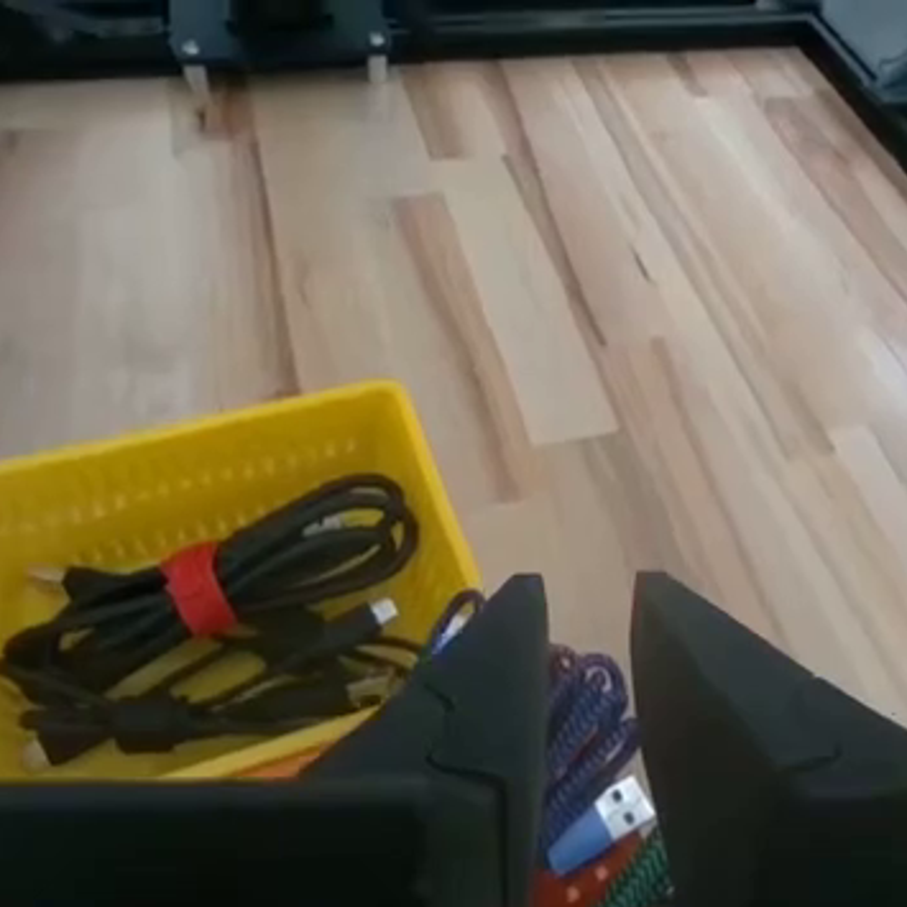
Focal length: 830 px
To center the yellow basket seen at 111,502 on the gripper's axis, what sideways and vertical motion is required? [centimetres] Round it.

14 centimetres left; 5 centimetres down

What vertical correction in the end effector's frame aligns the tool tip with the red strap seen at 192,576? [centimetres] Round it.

6 centimetres down

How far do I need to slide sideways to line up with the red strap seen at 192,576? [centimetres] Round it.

11 centimetres left

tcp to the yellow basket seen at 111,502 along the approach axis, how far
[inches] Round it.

roughly 6 inches

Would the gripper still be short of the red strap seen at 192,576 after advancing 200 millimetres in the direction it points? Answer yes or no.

no

